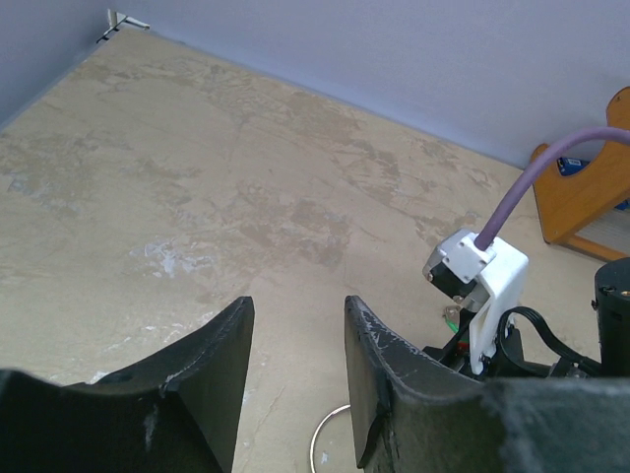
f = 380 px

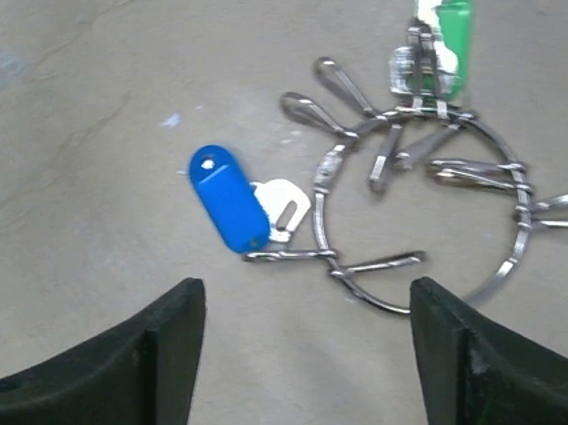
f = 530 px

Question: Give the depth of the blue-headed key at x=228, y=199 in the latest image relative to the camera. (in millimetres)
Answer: 217 mm

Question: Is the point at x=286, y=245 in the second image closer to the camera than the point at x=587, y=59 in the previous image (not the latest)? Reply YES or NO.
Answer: YES

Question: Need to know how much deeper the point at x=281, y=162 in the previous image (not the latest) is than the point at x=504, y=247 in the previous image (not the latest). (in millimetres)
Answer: 260 mm

